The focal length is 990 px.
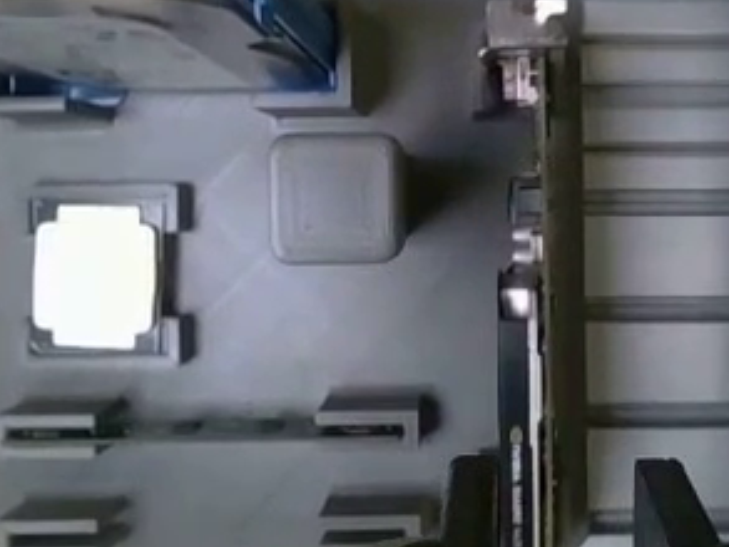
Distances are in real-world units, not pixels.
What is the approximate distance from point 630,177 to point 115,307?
0.616 feet

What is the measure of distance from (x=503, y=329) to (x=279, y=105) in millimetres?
115

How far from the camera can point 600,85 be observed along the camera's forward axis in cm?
34.9

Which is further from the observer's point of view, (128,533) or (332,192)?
(128,533)

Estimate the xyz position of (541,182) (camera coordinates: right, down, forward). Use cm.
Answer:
(5.1, -2.6, 28.0)

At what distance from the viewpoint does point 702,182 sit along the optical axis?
347 millimetres

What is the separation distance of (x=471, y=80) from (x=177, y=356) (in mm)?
142

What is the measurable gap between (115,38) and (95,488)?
0.181m

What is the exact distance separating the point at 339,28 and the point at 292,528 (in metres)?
0.180

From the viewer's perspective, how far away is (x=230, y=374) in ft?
1.209

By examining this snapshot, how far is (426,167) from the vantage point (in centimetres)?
35.3

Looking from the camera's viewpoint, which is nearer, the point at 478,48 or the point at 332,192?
the point at 332,192

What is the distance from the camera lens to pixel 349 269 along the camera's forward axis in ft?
1.180

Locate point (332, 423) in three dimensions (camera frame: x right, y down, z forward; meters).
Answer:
(-0.010, 0.050, 0.343)

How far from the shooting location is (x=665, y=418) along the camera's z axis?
0.356m

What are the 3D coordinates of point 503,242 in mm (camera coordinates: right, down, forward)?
(51, -11, 353)

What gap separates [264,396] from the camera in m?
0.368

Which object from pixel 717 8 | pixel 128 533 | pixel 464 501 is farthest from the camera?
pixel 128 533

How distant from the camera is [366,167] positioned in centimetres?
21.8

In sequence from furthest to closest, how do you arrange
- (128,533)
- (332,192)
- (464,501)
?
(128,533)
(332,192)
(464,501)

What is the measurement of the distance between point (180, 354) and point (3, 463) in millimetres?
80

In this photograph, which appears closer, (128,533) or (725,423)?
(725,423)

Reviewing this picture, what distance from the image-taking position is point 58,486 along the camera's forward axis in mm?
380
